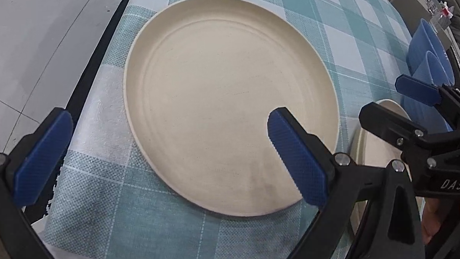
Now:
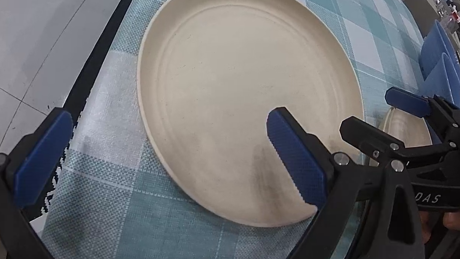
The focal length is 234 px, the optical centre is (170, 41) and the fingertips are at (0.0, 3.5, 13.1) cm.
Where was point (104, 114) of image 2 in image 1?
[97, 119]
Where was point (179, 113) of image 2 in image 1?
[163, 117]
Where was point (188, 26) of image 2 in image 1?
[170, 40]
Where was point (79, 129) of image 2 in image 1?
[76, 131]
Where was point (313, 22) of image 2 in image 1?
[289, 32]
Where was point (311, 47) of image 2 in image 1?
[287, 55]
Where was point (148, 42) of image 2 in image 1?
[133, 56]
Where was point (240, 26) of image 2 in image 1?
[219, 39]
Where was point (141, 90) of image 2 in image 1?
[127, 99]
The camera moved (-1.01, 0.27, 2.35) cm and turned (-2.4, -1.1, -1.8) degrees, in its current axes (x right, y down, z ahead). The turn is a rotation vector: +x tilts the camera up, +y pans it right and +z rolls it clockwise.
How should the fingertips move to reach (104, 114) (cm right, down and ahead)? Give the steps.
Match in image 1: (97, 119)
Lens distortion: small
With the camera's turn undone = (97, 119) rotated by (2.4, 1.1, 1.8) degrees = (101, 106)
Disparity in y = 106 - 114 = -8 px, too small to triangulate
Depth by eye ≈ 14.0 cm
Right of the camera ≈ -4.2 cm
Down from the camera ≈ 4.6 cm
Offset = (right, down, depth) - fingertips = (-4.2, 4.6, 14.0) - (0.0, 3.5, 13.1) = (-4.2, 1.1, 0.9) cm
Is that point where the fingertips would close? maybe
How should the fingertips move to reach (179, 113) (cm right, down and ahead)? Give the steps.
Match in image 1: (163, 117)
Lens distortion: too large to triangulate
Depth by eye ≈ 14.6 cm
Right of the camera = (x - centre x) · depth / focal length = (179 - 170) · 14.6 / 234 = 0.6 cm
Down from the camera = (y - centre y) · depth / focal length = (113 - 41) · 14.6 / 234 = 4.5 cm
Offset = (right, down, depth) - fingertips = (0.6, 4.5, 14.6) - (0.0, 3.5, 13.1) = (0.6, 1.0, 1.5) cm
Is that point where the fingertips would close? maybe
